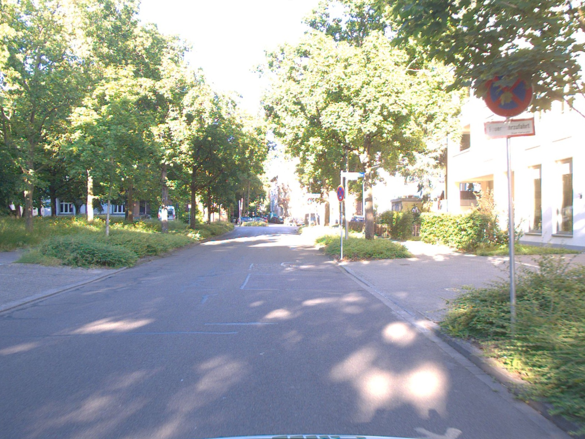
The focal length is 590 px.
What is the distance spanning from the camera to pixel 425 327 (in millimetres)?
8408

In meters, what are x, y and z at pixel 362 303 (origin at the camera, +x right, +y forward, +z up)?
(1.28, 10.82, -1.46)

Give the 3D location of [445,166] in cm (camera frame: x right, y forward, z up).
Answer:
(1221, 4728, 404)

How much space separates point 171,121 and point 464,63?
90.8 ft

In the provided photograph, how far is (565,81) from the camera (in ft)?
23.0

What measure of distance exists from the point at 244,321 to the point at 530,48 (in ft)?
17.3

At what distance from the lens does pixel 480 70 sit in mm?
6696

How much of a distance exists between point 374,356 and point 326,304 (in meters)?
3.90

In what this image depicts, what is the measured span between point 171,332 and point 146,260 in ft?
46.6

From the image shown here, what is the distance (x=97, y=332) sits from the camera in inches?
319

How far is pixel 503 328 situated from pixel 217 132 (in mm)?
34854

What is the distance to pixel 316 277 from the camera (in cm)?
1560

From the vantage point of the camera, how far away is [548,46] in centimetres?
653

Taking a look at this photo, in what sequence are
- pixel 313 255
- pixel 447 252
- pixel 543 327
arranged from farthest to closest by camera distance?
pixel 313 255 → pixel 447 252 → pixel 543 327

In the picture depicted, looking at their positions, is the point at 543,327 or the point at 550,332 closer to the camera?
the point at 550,332

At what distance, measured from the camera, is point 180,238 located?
3136cm

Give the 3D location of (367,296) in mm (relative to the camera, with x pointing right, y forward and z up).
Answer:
(1495, 11789, -1467)

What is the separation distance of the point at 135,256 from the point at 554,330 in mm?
16300

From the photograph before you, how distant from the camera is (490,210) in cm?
2543

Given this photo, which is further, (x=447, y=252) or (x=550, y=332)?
(x=447, y=252)

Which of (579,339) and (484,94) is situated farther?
(484,94)

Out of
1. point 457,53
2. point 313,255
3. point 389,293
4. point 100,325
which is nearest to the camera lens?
point 457,53

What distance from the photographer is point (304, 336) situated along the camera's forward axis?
7.76 m
